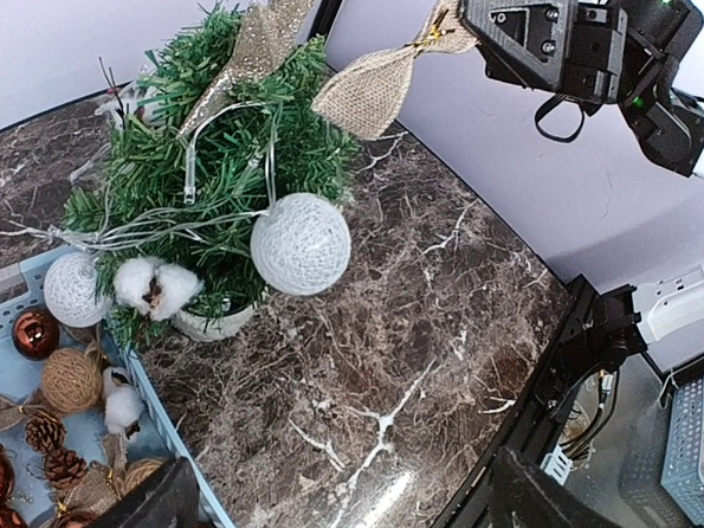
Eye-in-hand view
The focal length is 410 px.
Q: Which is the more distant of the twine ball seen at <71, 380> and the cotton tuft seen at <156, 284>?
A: twine ball
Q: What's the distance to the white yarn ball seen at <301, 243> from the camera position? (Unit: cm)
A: 18.4
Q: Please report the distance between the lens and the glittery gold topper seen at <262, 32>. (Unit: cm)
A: 13.7
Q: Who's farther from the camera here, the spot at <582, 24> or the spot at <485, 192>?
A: spot at <485, 192>
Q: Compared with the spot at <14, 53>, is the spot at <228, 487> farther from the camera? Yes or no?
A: no
